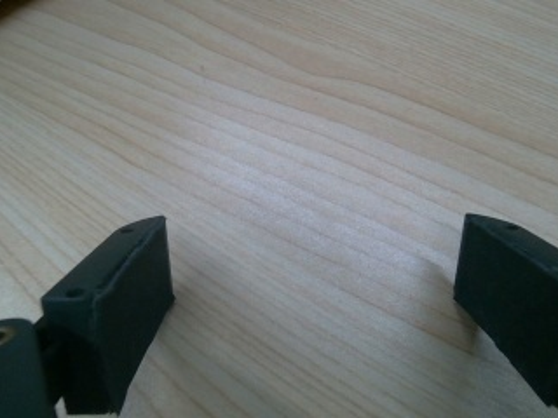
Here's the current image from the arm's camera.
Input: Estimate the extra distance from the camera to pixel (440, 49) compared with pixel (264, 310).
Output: 5.0 centimetres
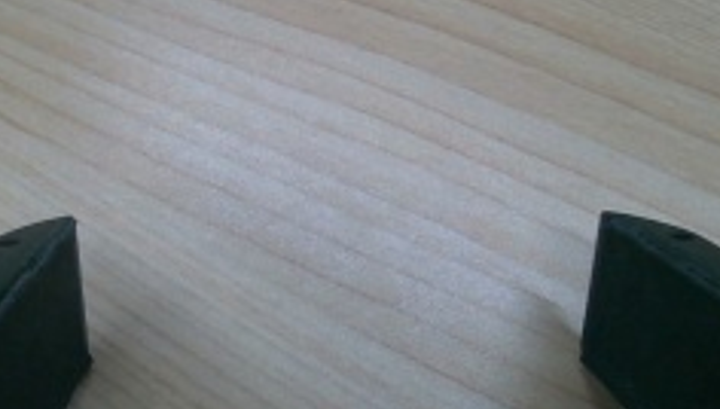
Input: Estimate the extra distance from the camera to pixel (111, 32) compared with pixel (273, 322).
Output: 2.6 centimetres
